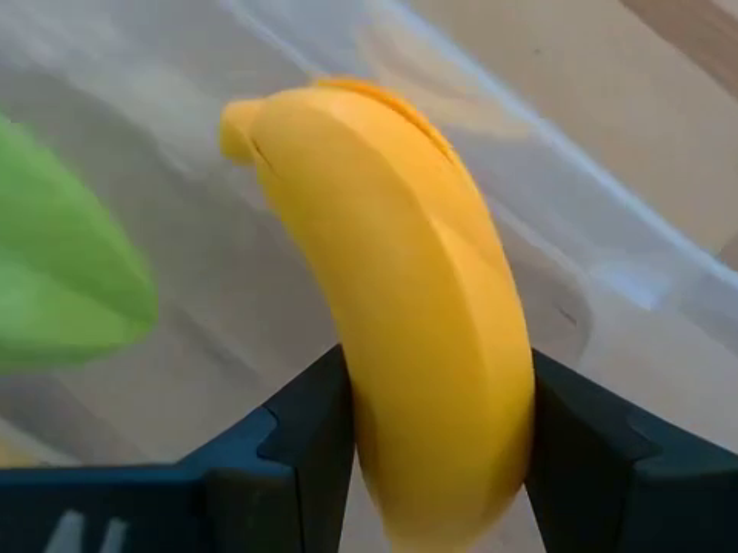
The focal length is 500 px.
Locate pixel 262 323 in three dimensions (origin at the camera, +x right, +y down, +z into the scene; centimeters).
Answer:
(-3.0, 1.3, 14.3)

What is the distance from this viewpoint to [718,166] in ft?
0.40

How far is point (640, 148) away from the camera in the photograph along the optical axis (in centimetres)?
12.3

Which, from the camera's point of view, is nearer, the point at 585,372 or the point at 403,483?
the point at 403,483

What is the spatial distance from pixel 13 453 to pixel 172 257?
0.279ft

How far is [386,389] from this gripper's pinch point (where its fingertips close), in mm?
27

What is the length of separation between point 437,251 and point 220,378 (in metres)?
0.09

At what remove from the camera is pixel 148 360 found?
0.492ft

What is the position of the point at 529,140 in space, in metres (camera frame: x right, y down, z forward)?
(0.042, -0.035, 0.127)

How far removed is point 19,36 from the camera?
0.14 m

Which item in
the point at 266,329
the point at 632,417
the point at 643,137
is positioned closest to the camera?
the point at 632,417

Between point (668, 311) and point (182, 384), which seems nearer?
point (668, 311)

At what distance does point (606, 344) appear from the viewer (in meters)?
0.13

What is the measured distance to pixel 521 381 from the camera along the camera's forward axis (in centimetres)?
8.3

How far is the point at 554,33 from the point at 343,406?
10.5 centimetres

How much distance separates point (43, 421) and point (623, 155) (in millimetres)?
186

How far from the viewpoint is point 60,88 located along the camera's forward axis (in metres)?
0.14

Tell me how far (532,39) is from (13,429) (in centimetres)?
19.1

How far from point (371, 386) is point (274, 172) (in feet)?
0.13

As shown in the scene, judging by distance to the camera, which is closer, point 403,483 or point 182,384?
point 403,483

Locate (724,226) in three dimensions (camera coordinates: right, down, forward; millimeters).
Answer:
(90, -13, 122)

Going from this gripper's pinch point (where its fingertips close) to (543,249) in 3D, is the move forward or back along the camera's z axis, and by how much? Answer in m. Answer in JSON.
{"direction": "forward", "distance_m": 0.021}

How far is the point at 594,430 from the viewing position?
0.07m

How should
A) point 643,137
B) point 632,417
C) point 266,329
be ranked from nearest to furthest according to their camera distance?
point 632,417 < point 643,137 < point 266,329

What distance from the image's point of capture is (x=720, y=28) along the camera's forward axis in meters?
0.12

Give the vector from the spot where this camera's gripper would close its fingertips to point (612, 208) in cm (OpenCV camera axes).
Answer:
(4.8, -3.6, 1.7)

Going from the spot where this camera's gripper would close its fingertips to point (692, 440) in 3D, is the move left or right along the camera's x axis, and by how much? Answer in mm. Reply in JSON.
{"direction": "right", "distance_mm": 27}
